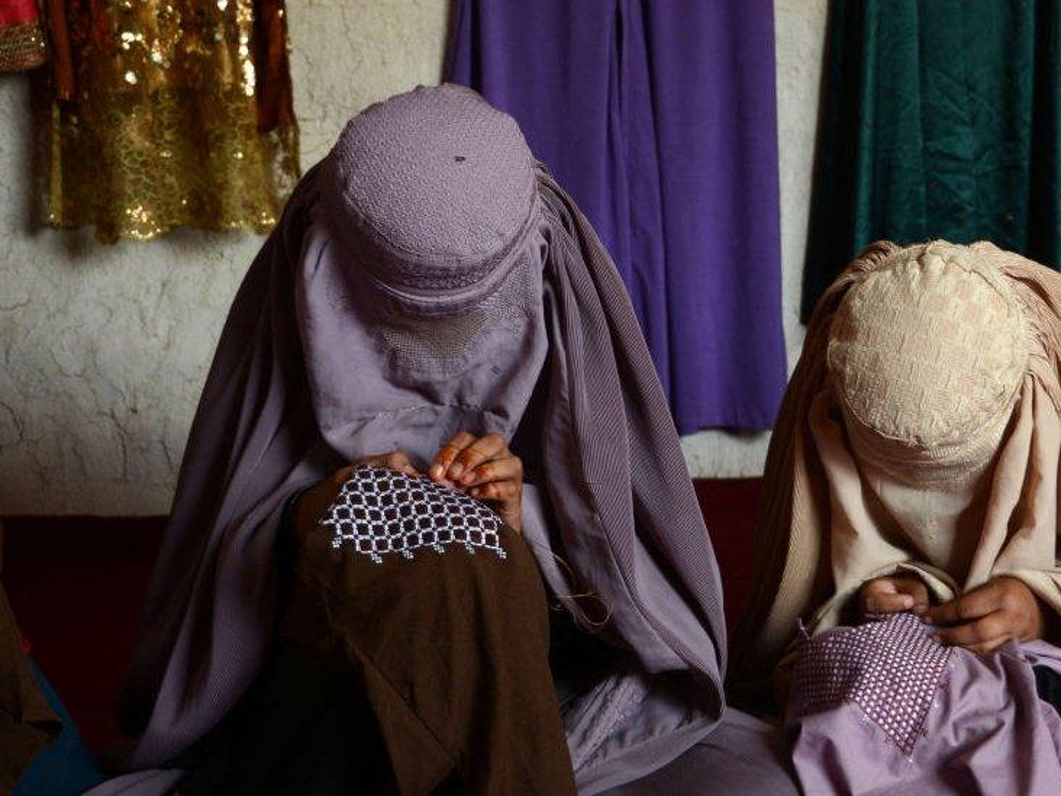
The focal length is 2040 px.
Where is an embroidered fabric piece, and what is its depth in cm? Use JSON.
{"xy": [408, 516], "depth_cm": 206.2}
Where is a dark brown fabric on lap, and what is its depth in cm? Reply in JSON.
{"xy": [441, 660], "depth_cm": 199.2}
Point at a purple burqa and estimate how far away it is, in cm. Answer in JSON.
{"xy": [409, 370], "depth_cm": 229.4}
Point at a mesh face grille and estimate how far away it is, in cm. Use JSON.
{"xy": [434, 340], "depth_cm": 228.4}
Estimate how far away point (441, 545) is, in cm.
203.8
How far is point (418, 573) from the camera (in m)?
2.009
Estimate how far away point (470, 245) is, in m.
2.206
